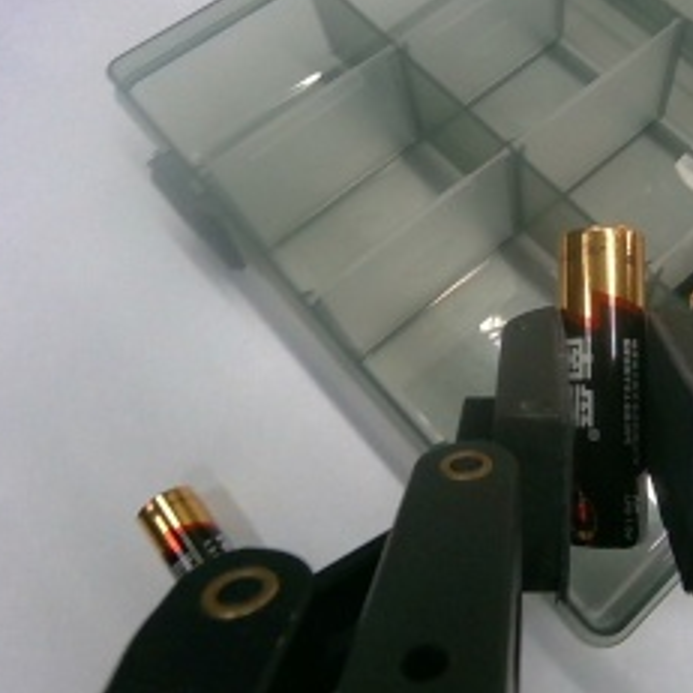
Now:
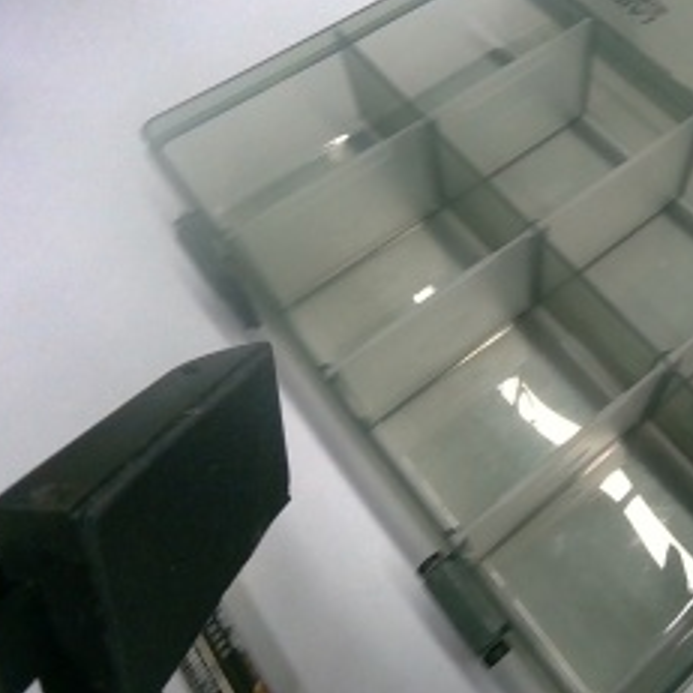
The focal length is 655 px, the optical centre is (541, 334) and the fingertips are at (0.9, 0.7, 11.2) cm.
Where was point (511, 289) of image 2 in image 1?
[493, 214]
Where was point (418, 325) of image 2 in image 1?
[400, 249]
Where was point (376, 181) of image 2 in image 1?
[350, 111]
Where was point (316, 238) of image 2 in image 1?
[293, 174]
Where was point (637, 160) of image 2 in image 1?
[611, 75]
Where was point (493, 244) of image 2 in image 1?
[472, 170]
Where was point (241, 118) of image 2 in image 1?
[209, 55]
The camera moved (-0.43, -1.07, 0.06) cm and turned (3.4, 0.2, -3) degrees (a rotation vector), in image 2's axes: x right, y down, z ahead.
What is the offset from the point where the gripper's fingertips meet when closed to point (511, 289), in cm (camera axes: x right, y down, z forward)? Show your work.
Same point in image 1: (493, 214)
Lens distortion: small
Corrected for the turn = (493, 214) rotated by (-3.4, -0.2, 3) degrees = (496, 251)
Disparity in y = 251 - 289 = -38 px
Pixels from centre = 251 - 334 = -83 px
Depth = (focal length × move down - pixels from centre × move ahead) / disparity = (655 × (-1.07) - (-83) × 0.06) / (-38) = (-700.85 - (-4.98)) / (-38) = -695.87 / (-38) = 18.3 cm
Right of the camera = (x - centre x) × depth / focal length = (511 - 541) × 18.3 / 655 = -0.8 cm
Down from the camera = (y - centre y) × depth / focal length = (289 - 334) × 18.3 / 655 = -1.3 cm
Offset = (right, down, depth) - fingertips = (-0.8, -1.3, 18.3) - (0.9, 0.7, 11.2) = (-1.7, -2.0, 7.1) cm
Between the fingers? no
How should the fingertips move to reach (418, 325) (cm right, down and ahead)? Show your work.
Same point in image 1: (400, 249)
Lens distortion: small
Corrected for the turn = (400, 249) rotated by (-3.4, -0.2, 3) degrees = (402, 281)
Disparity in y = 281 - 325 = -44 px
Pixels from centre = 281 - 334 = -53 px
Depth = (focal length × move down - pixels from centre × move ahead) / disparity = (655 × (-1.07) - (-53) × 0.06) / (-44) = (-700.85 - (-3.18)) / (-44) = -697.67 / (-44) = 15.9 cm
Right of the camera = (x - centre x) × depth / focal length = (418 - 541) × 15.9 / 655 = -3.0 cm
Down from the camera = (y - centre y) × depth / focal length = (325 - 334) × 15.9 / 655 = -0.2 cm
Offset = (right, down, depth) - fingertips = (-3.0, -0.2, 15.9) - (0.9, 0.7, 11.2) = (-3.9, -0.9, 4.7) cm
Between the fingers? no
